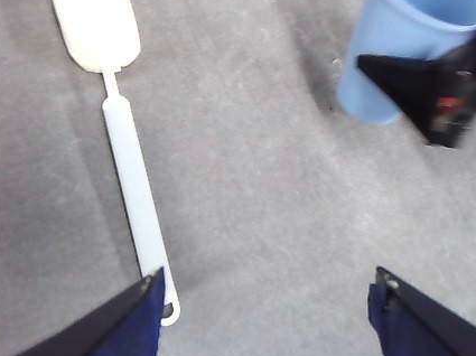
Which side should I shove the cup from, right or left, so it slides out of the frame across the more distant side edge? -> right
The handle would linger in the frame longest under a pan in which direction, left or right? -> left
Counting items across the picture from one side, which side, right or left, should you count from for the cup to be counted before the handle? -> right
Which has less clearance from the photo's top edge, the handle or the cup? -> the cup
